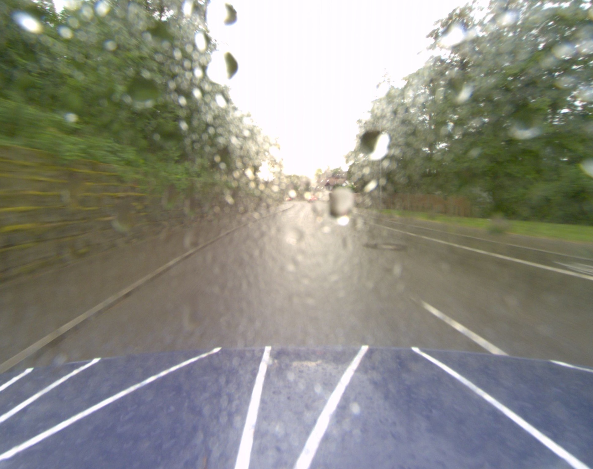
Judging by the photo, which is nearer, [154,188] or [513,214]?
[154,188]

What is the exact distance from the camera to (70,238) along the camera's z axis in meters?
6.38

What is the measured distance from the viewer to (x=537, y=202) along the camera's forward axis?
16.3 metres

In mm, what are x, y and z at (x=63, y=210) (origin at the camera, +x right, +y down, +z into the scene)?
(-5699, -568, 6410)

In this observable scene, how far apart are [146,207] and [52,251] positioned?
15.7 ft

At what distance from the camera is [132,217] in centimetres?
941

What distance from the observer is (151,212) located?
1078 centimetres

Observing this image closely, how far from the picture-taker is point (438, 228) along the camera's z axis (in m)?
15.9

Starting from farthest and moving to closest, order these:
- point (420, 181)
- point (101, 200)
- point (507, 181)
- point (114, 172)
1. point (420, 181)
2. point (507, 181)
3. point (114, 172)
4. point (101, 200)

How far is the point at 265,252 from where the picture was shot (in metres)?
9.30

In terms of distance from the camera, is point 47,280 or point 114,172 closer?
point 47,280

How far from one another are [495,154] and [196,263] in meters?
17.6

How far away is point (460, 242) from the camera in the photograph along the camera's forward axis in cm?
1171

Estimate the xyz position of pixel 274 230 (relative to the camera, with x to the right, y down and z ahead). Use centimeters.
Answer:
(-134, -27, 1620)

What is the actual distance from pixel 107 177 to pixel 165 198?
12.2ft

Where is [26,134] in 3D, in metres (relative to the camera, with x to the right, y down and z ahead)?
(-6.73, -2.45, 6.25)

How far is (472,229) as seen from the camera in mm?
14575

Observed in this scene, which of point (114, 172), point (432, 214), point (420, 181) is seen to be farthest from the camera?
point (420, 181)

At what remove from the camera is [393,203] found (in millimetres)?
34528

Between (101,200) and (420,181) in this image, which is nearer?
(101,200)

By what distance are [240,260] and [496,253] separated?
8015mm

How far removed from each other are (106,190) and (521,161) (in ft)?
68.7

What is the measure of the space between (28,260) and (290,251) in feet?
21.8
